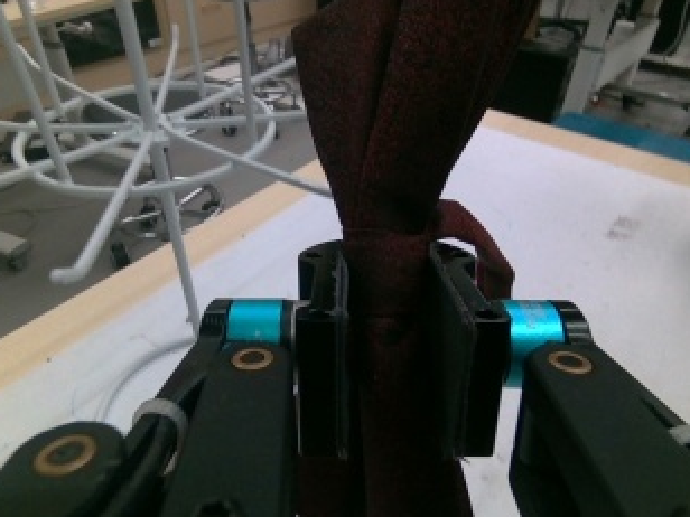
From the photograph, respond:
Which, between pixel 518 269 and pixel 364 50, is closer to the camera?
pixel 364 50

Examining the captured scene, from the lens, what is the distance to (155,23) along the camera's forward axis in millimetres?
2509

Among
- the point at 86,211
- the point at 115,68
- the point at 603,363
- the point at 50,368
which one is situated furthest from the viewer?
the point at 115,68

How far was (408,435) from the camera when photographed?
0.305ft

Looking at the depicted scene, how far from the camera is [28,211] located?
1.660 metres

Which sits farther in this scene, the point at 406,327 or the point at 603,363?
the point at 406,327

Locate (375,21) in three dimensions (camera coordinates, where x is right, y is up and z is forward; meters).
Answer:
(0.005, 0.042, 0.085)

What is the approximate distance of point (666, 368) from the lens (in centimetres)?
36.6

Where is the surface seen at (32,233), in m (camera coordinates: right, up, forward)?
(-1.024, 0.081, 1.565)

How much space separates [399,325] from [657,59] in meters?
3.597

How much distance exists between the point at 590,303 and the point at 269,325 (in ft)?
1.326

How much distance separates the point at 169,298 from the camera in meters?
0.409

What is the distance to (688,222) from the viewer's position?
52.1 centimetres

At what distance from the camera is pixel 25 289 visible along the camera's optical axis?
136.4 centimetres

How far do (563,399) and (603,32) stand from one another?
7.444 feet

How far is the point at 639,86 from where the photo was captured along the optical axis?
8.820 ft

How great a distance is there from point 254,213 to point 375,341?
44.2cm

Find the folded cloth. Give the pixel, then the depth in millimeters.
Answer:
(399,160), 88 millimeters
